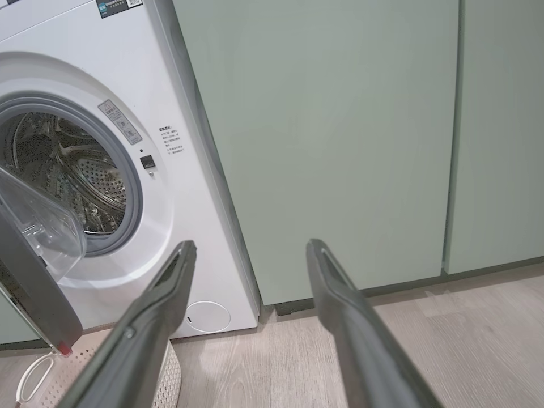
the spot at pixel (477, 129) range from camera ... 0.54m
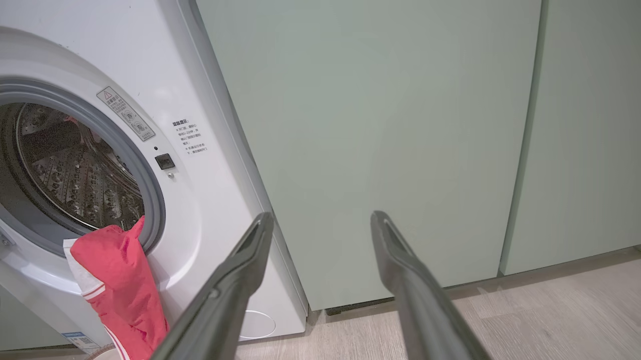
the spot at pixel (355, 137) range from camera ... 0.37m
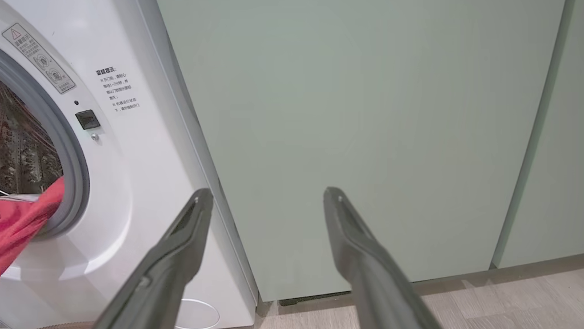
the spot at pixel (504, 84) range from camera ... 0.36m
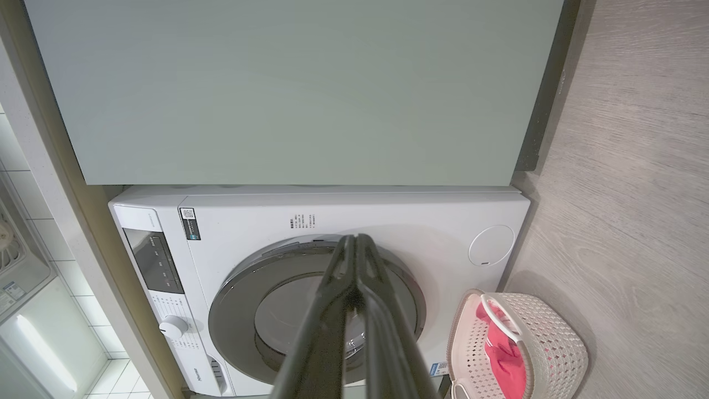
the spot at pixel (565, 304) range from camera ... 0.55m
